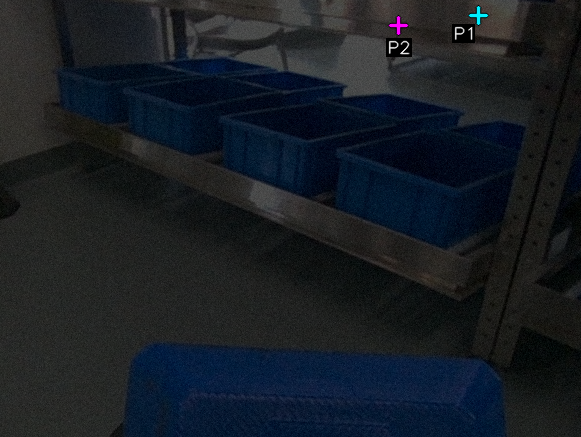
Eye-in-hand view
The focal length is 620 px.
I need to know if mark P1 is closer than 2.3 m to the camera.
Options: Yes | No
Yes
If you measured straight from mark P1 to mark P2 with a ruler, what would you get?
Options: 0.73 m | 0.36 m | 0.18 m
0.18 m
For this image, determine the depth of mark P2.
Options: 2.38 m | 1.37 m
1.37 m
